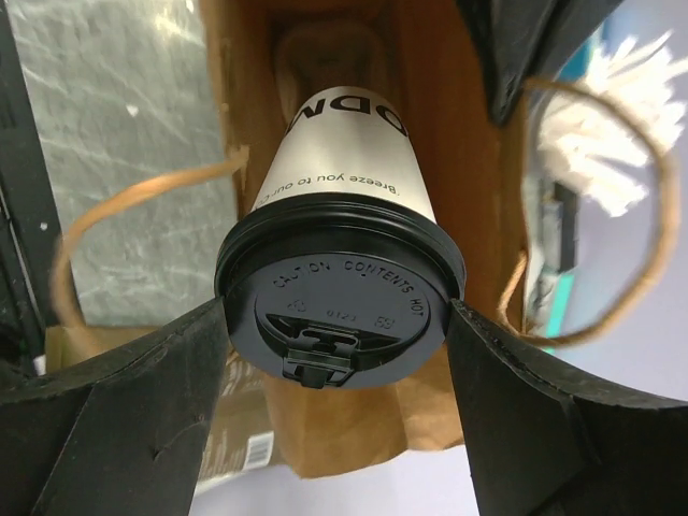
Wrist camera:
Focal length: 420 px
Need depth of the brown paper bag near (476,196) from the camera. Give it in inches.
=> Approx. 8.8 in.
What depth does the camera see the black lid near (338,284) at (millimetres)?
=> Approx. 130 mm.
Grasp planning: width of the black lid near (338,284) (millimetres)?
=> Approx. 82 mm.
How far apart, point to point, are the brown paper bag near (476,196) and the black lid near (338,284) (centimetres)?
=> Approx. 12.3 cm.
